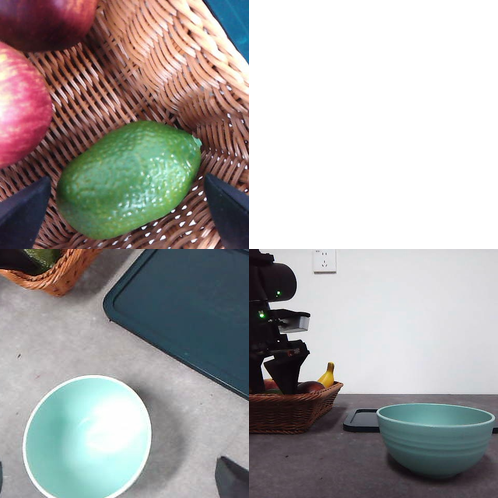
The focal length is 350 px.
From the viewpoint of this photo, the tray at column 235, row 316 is 39.0 centimeters away.
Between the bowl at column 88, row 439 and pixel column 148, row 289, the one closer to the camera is the bowl at column 88, row 439.
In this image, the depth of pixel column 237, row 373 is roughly 36.1 centimeters.
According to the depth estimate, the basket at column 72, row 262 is 40.1 centimeters from the camera.
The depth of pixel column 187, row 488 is 32.7 centimeters.
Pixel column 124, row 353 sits 40.4 centimeters from the camera.
